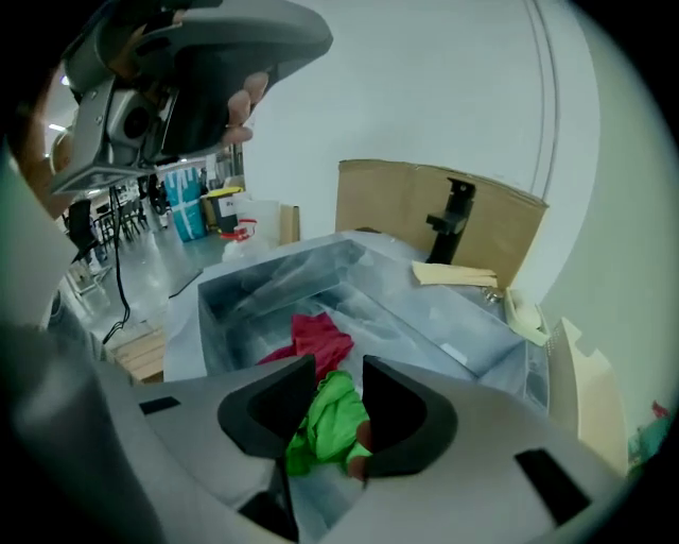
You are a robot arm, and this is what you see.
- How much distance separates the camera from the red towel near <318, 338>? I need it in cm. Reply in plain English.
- Seen from the camera, the red towel near <318, 338> lies at a depth of 26.6 cm.
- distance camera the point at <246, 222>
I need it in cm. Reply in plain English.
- From the viewpoint of this photo, the point at <246, 222> is 72.2 cm away.
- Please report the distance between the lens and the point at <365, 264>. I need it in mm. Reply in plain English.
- The point at <365, 264> sits 383 mm from the camera.
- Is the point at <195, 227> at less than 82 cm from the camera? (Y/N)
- N
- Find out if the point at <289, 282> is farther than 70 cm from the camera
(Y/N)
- N
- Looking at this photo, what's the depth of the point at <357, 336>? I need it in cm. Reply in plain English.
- The point at <357, 336> is at a depth of 31.2 cm.
